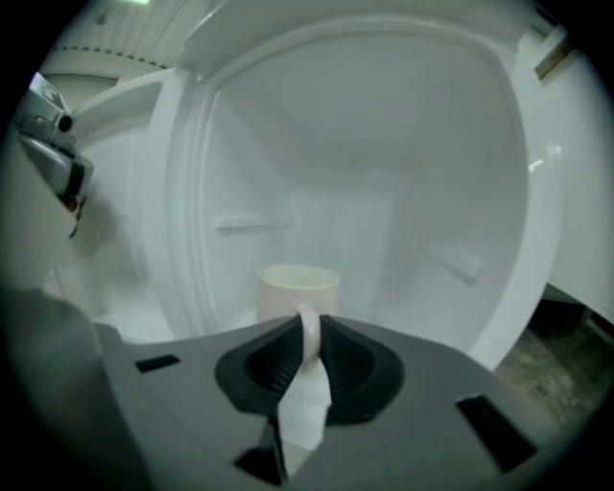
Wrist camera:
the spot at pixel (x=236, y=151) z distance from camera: 14.0 cm
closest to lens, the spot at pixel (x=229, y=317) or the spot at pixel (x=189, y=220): the spot at pixel (x=189, y=220)
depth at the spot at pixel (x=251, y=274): 20.5 cm
